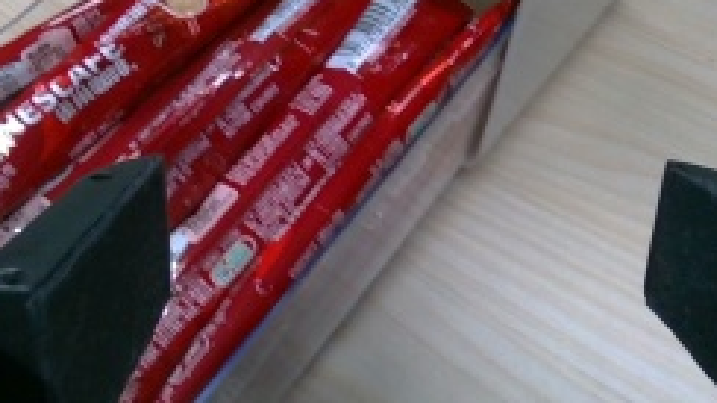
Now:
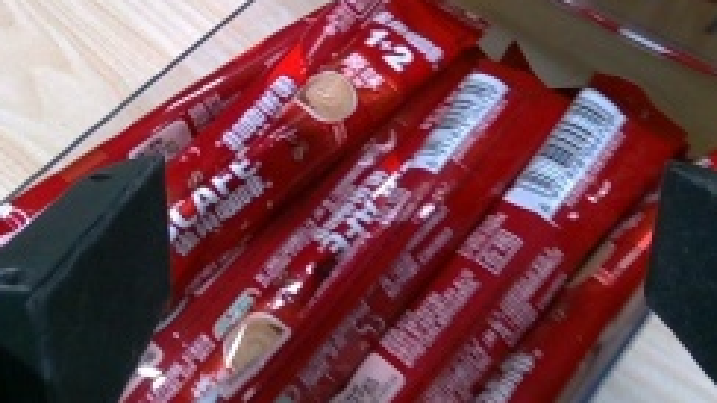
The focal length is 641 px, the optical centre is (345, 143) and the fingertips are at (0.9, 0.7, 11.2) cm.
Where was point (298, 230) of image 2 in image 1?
[165, 107]
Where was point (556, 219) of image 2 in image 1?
[360, 72]
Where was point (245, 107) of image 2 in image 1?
[118, 15]
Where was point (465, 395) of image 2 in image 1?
[289, 206]
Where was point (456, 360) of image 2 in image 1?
[281, 179]
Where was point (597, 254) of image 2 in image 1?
[399, 100]
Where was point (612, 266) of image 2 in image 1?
[401, 99]
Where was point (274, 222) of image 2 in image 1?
[144, 101]
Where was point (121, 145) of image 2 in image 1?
[13, 48]
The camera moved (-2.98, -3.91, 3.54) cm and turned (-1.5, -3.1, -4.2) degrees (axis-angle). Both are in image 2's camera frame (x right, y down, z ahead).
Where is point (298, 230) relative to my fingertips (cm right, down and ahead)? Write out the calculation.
In image 1: (165, 107)
Lens distortion: small
Corrected for the turn = (165, 107) rotated by (1.5, 3.1, 4.2) degrees = (205, 79)
Disparity in y = 79 - 230 = -151 px
Pixels from centre = 79 - 143 = -64 px
Depth = (focal length * move down - pixels from centre * move ahead) / disparity = (641 * (-3.91) - (-64) * 3.54) / (-151) = (-2506.31 - (-226.56)) / (-151) = -2279.75 / (-151) = 15.1 cm
Right of the camera = (x - centre x) * depth / focal length = (298 - 345) * 15.1 / 641 = -1.1 cm
Down from the camera = (y - centre y) * depth / focal length = (230 - 143) * 15.1 / 641 = 2.0 cm
From the fingertips = (right, down, depth) - fingertips = (-1.1, 2.0, 15.1) - (0.9, 0.7, 11.2) = (-2.0, 1.3, 3.9) cm
Between the fingers? no
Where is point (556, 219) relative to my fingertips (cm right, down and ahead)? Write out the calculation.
In image 1: (360, 72)
Lens distortion: small
Corrected for the turn = (360, 72) rotated by (1.5, 3.1, 4.2) degrees = (401, 57)
Disparity in y = 57 - 219 = -162 px
Pixels from centre = 57 - 143 = -86 px
Depth = (focal length * move down - pixels from centre * move ahead) / disparity = (641 * (-3.91) - (-86) * 3.54) / (-162) = (-2506.31 - (-304.44)) / (-162) = -2201.87 / (-162) = 13.6 cm
Right of the camera = (x - centre x) * depth / focal length = (556 - 345) * 13.6 / 641 = 4.5 cm
Down from the camera = (y - centre y) * depth / focal length = (219 - 143) * 13.6 / 641 = 1.6 cm
From the fingertips = (right, down, depth) - fingertips = (4.5, 1.6, 13.6) - (0.9, 0.7, 11.2) = (3.6, 0.9, 2.4) cm
Between the fingers? no
